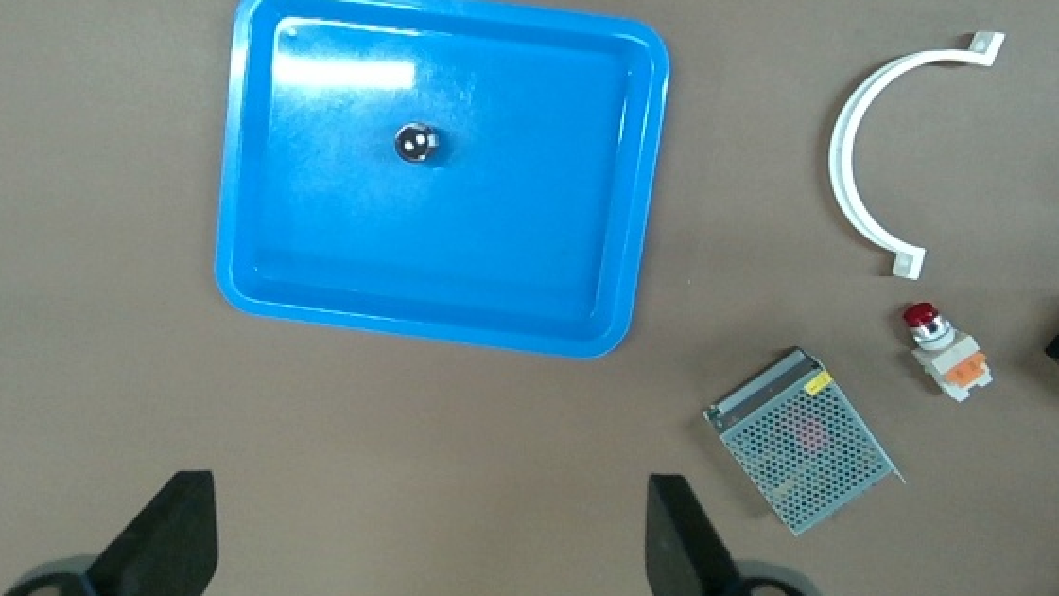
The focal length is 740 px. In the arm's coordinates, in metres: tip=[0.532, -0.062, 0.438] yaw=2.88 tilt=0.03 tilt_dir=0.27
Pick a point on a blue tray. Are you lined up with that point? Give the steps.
Blue tray: pixel (485, 224)
Spot straight below the gripper: (476, 258)
Gap right in the image ≈ 0.007 m
Gap up in the image ≈ 0.028 m
Image right, in the arm's axes = (cos(yaw), sin(yaw)) = (cos(2.88), sin(2.88)) = (-0.966, 0.259)
Image up, in the arm's axes = (-sin(yaw), cos(yaw)) = (-0.259, -0.966)
Move = gap right · image right + gap up · image up = 0.007 · (-0.966, 0.259) + 0.028 · (-0.259, -0.966) = (-0.014, -0.025) m
Goal = tip + move = (0.532, -0.062) + (-0.014, -0.025) = (0.518, -0.087) m
Distance to move = √((-0.014)² + (-0.025)²) = 0.029 m
Lined up (within 0.02 m)? 0.029 ≥ 0.02, so no
